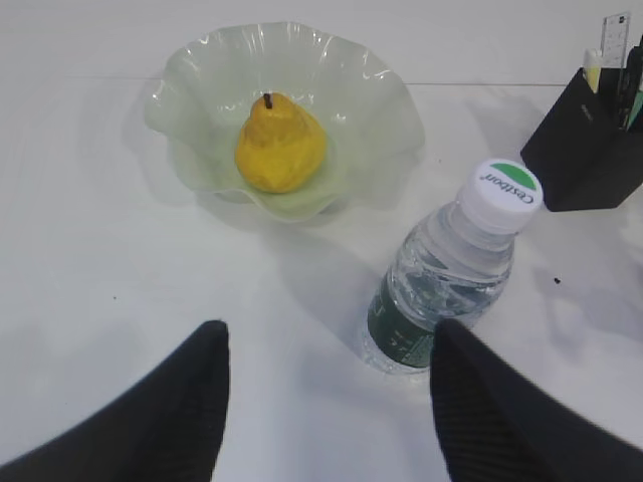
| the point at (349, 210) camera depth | 41.6 centimeters |
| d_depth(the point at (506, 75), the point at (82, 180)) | 16.1 centimeters |
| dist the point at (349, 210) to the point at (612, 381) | 23.3 centimeters |
